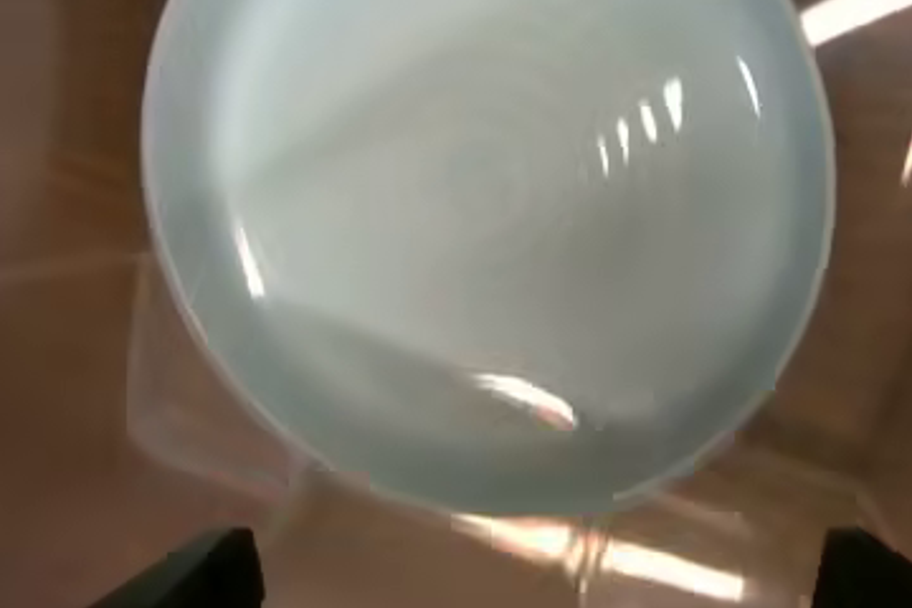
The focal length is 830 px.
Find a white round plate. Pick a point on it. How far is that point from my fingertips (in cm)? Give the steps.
Where the fingertips would meet: at (522, 577), depth ~ 9.5 cm
White round plate: at (490, 168), depth ~ 21.6 cm
Ahead = object depth - fingertip depth = 21.6 - 9.5 = 12.1 cm
Right of the fingertips ~ -0.9 cm
Down from the fingertips ~ -6.3 cm
Total distance = sqrt(ahead**2 + right**2 + down**2) = sqrt(12.1**2 + (-0.9)**2 + (-6.3)**2) = 13.7 cm
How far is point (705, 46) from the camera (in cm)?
18.7
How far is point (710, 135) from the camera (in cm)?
19.3
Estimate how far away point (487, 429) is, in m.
0.230
